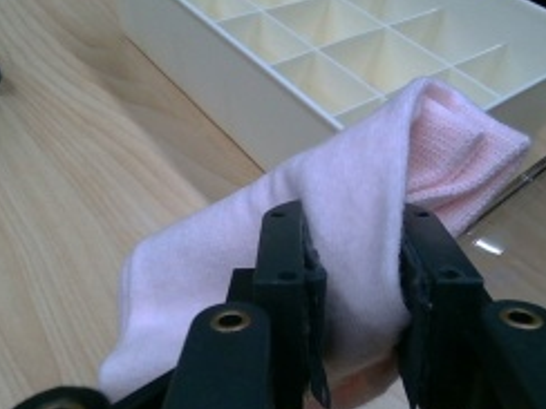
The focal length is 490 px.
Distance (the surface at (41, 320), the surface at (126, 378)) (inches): 5.6
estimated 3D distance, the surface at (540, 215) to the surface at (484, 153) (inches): 8.7
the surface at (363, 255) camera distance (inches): 3.2
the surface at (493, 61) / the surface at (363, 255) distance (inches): 11.8
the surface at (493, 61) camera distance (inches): 12.8
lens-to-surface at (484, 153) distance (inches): 3.8
